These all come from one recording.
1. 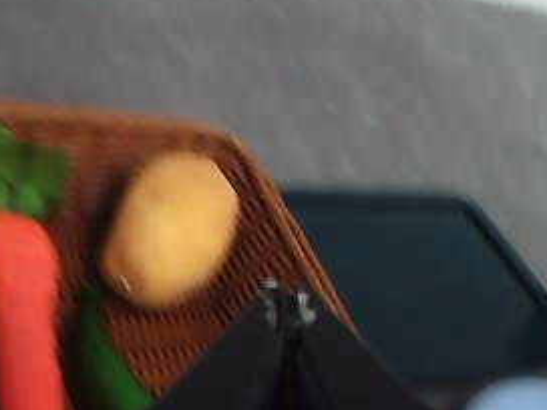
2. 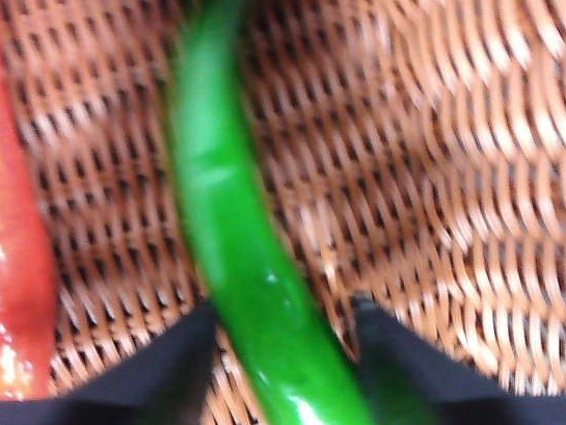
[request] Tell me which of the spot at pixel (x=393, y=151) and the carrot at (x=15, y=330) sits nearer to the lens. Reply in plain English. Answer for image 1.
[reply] The carrot at (x=15, y=330), it seems.
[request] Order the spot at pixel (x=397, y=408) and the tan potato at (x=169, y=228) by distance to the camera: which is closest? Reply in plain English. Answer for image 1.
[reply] The spot at pixel (x=397, y=408) sits closer.
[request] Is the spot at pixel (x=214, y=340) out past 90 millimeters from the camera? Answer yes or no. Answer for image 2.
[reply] Yes
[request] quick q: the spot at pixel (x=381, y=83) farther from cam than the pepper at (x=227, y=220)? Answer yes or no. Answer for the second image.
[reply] Yes
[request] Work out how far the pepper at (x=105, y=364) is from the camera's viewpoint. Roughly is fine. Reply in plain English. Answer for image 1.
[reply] Looks like 399 millimeters.
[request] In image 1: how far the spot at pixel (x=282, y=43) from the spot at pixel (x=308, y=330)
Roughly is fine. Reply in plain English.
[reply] I'd say 687 millimeters.
